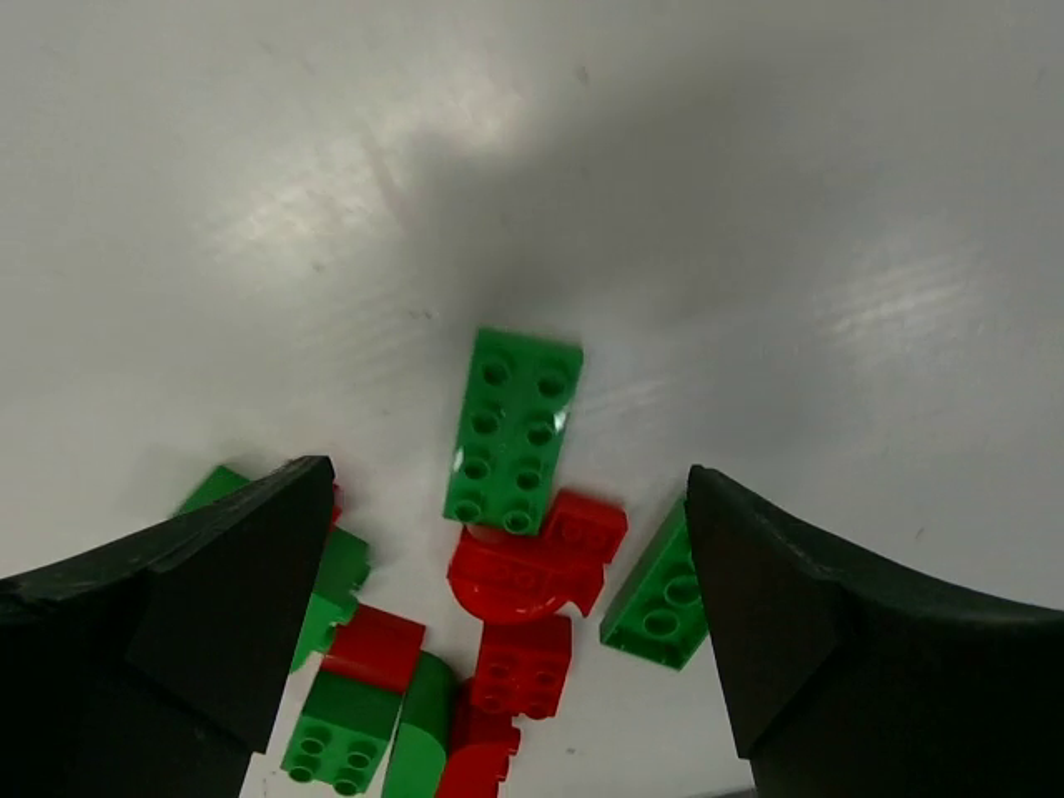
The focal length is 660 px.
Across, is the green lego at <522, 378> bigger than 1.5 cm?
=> yes
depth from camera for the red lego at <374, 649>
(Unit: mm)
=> 231 mm
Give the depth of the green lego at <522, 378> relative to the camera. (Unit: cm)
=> 18.8 cm
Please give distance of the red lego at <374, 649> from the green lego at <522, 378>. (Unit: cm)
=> 11.6 cm
